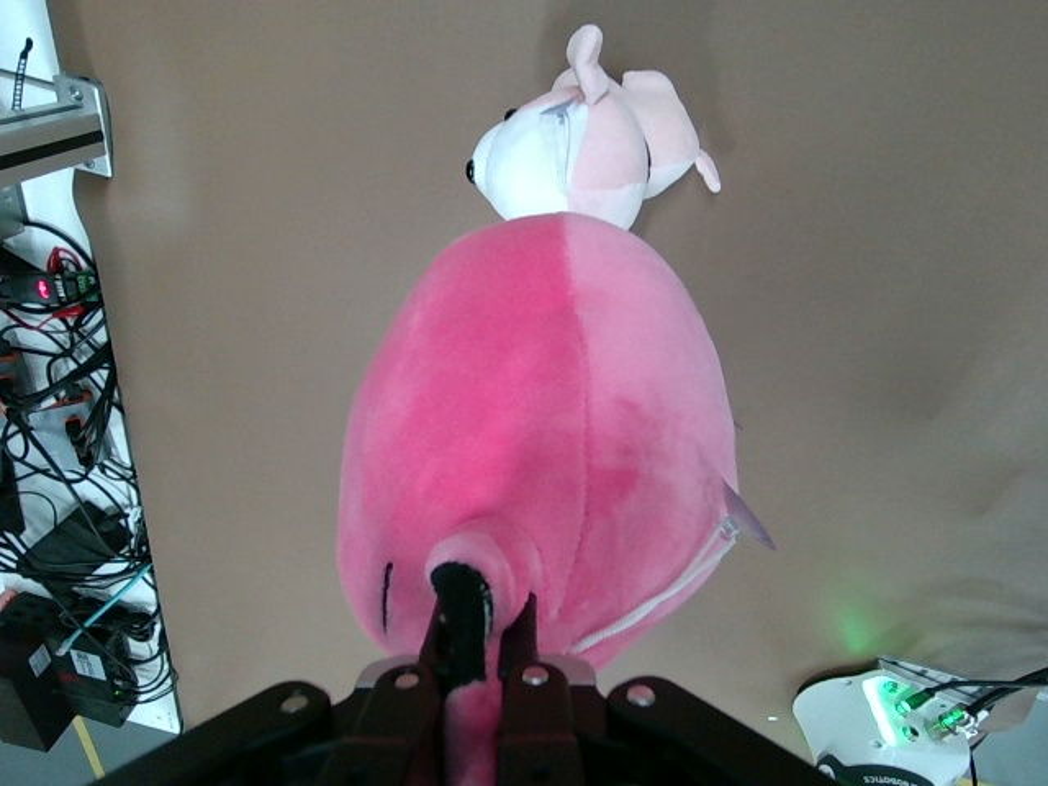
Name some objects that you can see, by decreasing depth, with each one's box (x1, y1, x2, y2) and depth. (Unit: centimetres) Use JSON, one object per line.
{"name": "black power adapter", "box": [16, 501, 129, 604], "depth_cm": 91.6}
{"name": "black power adapter", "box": [0, 445, 26, 535], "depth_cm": 91.4}

